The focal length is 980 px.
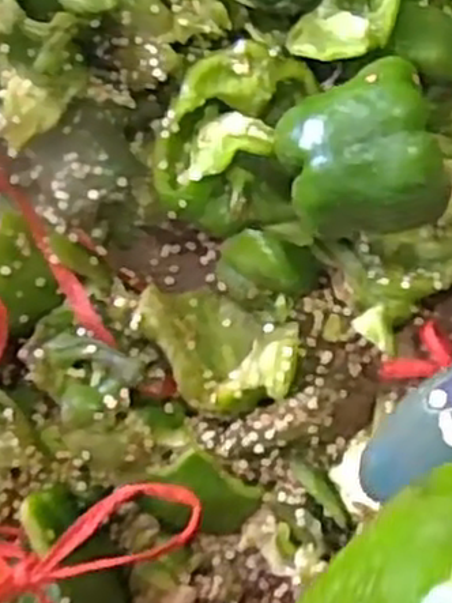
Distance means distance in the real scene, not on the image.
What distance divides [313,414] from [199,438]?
0.176ft

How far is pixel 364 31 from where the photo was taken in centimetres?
42.9

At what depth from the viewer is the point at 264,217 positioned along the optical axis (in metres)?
0.47

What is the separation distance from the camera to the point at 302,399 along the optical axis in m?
0.46

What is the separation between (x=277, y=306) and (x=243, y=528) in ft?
0.34

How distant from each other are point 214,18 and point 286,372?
177 millimetres

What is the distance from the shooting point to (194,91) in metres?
0.45

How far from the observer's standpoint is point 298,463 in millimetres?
466

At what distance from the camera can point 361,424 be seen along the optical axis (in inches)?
19.07

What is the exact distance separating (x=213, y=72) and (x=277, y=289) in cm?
10.7

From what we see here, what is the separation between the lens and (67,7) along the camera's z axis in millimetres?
462

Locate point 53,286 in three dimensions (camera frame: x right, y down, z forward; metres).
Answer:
(-0.080, -0.008, 0.471)

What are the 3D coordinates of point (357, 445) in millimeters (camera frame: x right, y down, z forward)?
(61, 65, 460)

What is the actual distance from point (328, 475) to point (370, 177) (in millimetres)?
147

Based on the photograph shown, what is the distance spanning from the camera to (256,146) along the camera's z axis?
0.43 meters

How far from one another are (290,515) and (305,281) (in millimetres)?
107

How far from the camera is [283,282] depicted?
1.542 feet

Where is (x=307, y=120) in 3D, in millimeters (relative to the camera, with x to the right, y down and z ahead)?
(34, -76, 406)
